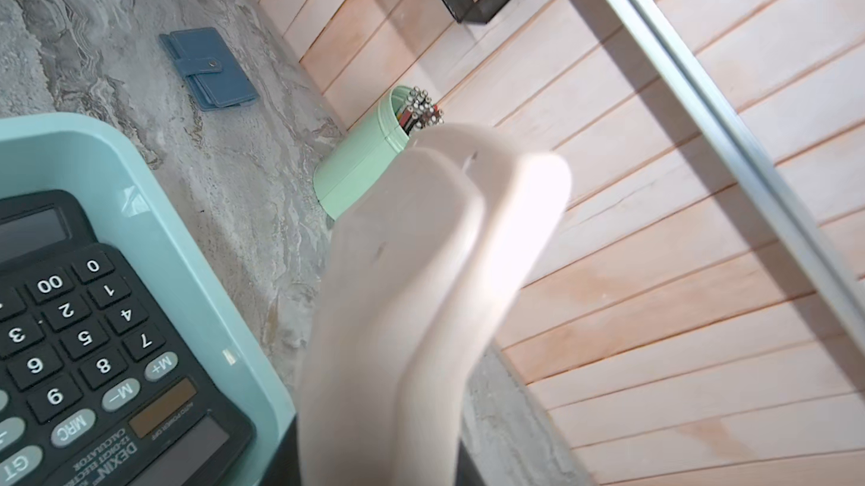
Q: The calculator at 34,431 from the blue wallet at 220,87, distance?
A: About 38.9 centimeters.
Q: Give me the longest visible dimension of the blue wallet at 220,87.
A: About 10.8 centimeters.
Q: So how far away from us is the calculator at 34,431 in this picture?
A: About 17.6 centimeters.
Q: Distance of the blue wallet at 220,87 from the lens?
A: About 48.9 centimeters.
